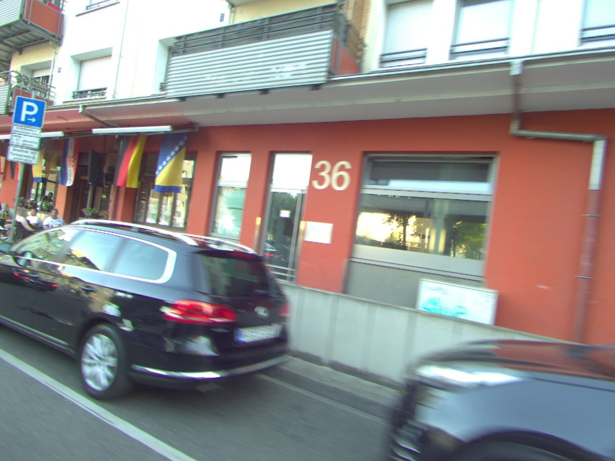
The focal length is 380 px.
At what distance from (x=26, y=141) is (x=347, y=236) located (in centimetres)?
728

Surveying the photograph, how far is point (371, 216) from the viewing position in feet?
29.0

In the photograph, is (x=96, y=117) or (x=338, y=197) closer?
(x=338, y=197)

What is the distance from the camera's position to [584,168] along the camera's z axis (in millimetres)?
5602

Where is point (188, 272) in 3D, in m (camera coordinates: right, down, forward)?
(-1.01, 0.34, 3.22)

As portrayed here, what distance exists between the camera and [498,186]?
615cm

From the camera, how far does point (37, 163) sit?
8478 mm

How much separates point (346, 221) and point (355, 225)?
200mm

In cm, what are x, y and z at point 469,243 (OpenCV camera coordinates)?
(276, 22, 643)

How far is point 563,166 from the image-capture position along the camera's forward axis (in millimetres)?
5734

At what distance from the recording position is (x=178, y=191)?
10.0m

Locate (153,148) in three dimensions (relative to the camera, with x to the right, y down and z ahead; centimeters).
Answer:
(-422, -216, 1055)

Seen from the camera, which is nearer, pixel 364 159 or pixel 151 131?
pixel 364 159

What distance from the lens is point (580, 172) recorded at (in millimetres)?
5631

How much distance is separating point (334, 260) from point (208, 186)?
391 centimetres

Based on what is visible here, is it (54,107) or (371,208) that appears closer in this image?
(371,208)

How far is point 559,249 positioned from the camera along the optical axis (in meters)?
5.64

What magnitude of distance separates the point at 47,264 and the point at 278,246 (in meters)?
5.86

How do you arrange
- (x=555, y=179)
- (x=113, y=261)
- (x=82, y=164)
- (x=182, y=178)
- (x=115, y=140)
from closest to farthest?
(x=113, y=261), (x=555, y=179), (x=182, y=178), (x=115, y=140), (x=82, y=164)

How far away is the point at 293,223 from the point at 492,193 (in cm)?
496

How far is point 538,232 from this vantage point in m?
5.81

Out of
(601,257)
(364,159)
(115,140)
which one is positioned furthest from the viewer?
(115,140)

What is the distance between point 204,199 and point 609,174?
7949 mm
